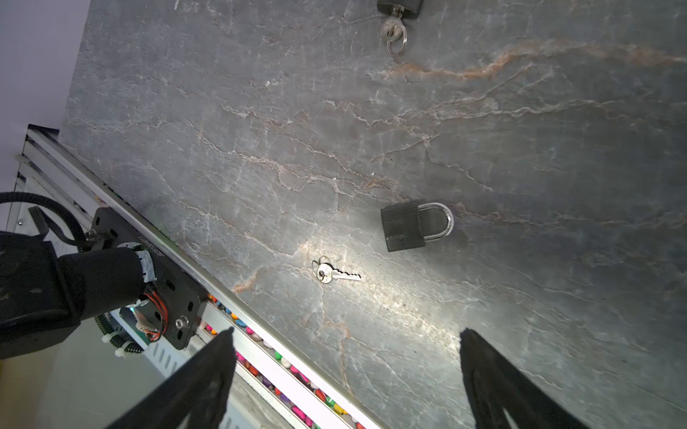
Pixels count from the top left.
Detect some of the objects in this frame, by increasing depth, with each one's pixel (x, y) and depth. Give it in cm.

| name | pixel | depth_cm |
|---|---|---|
| black padlock | [402, 226] | 18.0 |
| silver key | [392, 29] | 19.2 |
| silver key | [325, 273] | 21.2 |

